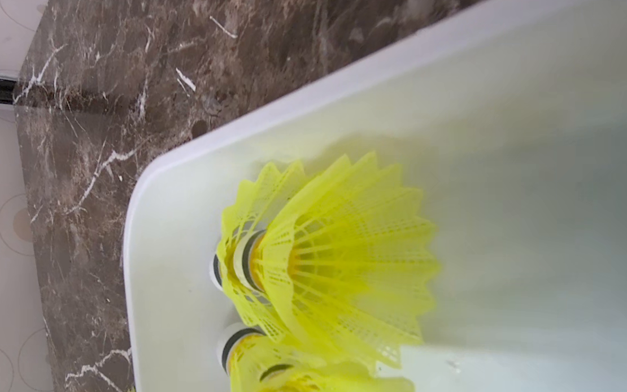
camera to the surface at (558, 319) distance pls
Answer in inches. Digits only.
4.8
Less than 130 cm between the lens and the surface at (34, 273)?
Yes.
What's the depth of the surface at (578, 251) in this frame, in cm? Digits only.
12.0
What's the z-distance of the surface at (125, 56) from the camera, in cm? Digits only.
29.1
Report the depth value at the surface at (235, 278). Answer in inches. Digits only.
5.2
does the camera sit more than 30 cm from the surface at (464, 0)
No.
